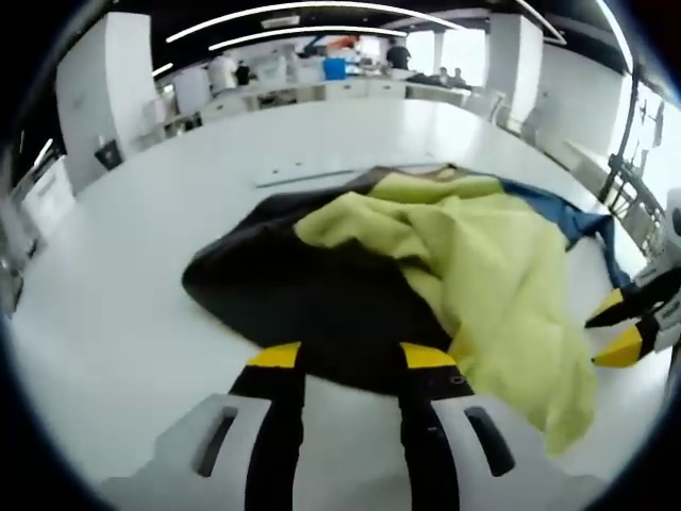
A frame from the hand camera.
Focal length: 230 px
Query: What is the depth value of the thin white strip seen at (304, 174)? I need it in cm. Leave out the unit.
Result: 26.4
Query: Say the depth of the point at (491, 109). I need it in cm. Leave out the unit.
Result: 167.1
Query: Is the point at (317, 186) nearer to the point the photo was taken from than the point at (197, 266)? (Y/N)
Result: N
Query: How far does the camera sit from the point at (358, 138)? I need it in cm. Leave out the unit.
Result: 36.0
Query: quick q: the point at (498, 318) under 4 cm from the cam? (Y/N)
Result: N
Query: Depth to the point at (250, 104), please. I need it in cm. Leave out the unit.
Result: 189.0
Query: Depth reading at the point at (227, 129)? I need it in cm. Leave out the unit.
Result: 49.9
